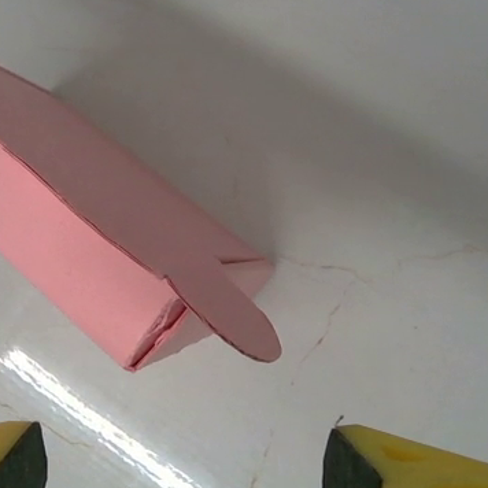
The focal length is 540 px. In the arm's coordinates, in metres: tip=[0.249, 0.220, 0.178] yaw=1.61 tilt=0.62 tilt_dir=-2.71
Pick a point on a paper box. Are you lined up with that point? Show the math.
Paper box: at (84, 252)
Spot straight below the gripper: (273, 362)
Offset right in the picture ≈ -0.048 m
Offset up in the picture ≈ 0.042 m
Picture right, in the arm's axes = (cos(yaw), sin(yaw)) = (cos(1.61), sin(1.61)) = (-0.039, 0.999)
Picture up, in the arm's axes = (-sin(yaw), cos(yaw)) = (-0.999, -0.039)
Move = offset right * picture right + offset up * picture up = -0.048 * (-0.039, 0.999) + 0.042 * (-0.999, -0.039) = (-0.040, -0.050) m
Target = tip + move = (0.249, 0.220) + (-0.040, -0.050) = (0.209, 0.170) m
Distance to move = sqrt((-0.040)^2 + (-0.050)^2) = 0.064 m
Lined up (within 0.02 m)? 0.064 >= 0.02, so no
